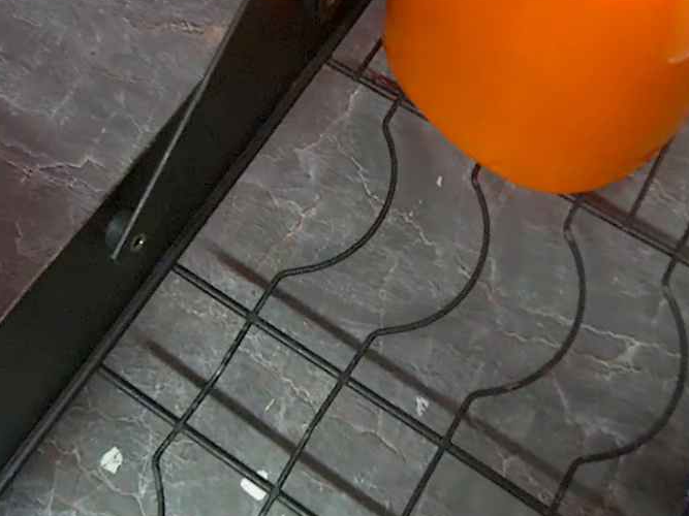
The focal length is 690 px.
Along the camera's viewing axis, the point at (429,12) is 202 mm out.
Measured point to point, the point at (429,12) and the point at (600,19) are 51 mm apart.
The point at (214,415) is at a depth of 232 mm.
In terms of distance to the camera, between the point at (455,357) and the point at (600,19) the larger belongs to the point at (455,357).
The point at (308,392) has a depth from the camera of 233 mm.
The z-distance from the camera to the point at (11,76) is 286 mm.
